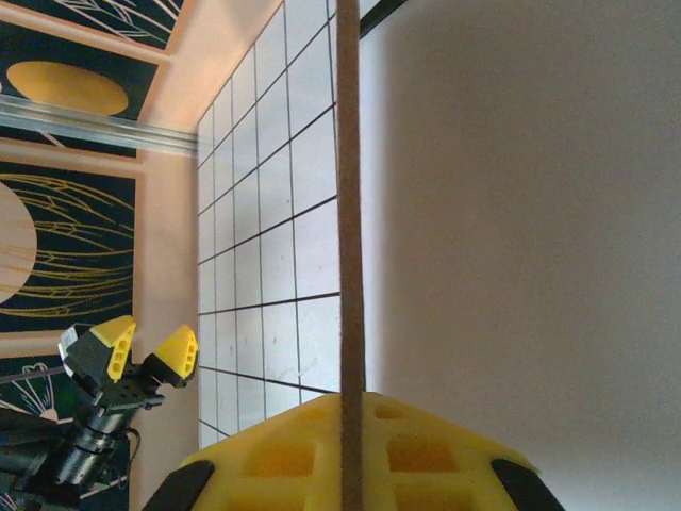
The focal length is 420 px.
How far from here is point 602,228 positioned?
22.2 centimetres

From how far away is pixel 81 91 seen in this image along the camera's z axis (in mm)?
744

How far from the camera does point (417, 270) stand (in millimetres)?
334

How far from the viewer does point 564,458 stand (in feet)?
0.764

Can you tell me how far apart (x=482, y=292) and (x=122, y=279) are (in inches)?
29.86

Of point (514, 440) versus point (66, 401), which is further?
point (66, 401)

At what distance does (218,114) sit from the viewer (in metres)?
0.768

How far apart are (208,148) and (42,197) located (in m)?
0.318

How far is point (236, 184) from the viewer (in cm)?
67.8

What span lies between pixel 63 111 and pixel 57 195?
0.159m

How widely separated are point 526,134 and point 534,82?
0.032m

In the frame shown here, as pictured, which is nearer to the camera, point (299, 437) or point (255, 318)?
point (299, 437)

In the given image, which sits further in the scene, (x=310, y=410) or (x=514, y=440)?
(x=514, y=440)

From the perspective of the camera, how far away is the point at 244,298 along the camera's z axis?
0.634 meters

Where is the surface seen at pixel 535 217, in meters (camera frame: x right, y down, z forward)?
(0.118, -0.026, 0.253)

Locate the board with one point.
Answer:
(349, 192)

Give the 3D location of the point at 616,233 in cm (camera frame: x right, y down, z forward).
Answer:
(14.3, -1.4, 21.6)

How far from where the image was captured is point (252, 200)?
621mm
